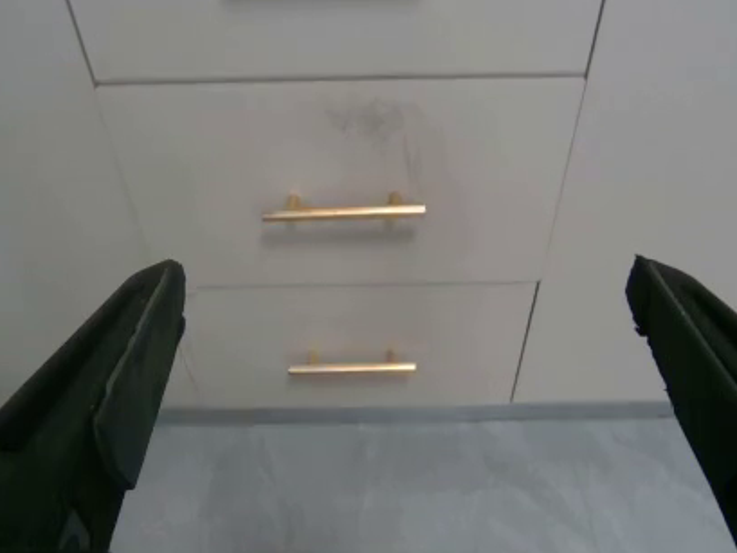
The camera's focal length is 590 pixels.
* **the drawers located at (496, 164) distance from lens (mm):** 544
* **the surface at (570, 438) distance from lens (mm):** 823
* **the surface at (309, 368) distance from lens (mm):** 714
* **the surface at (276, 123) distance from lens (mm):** 508
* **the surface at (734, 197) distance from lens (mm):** 575
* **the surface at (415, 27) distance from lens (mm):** 458
